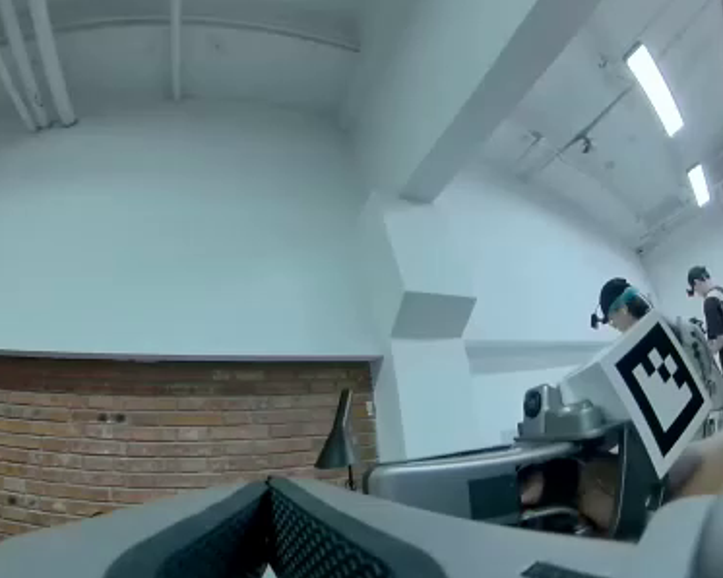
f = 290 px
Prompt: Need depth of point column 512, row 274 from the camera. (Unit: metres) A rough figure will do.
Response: 2.0 m.

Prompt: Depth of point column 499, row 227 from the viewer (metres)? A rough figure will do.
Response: 2.2 m.

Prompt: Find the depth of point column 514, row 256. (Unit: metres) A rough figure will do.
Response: 2.1 m.

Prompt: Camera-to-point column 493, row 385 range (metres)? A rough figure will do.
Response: 1.6 m.

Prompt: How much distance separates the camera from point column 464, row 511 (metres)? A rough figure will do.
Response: 0.1 m.

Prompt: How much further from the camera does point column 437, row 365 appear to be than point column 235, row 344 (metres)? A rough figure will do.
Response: 0.3 m.

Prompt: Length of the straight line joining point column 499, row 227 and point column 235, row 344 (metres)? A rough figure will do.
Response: 2.0 m.

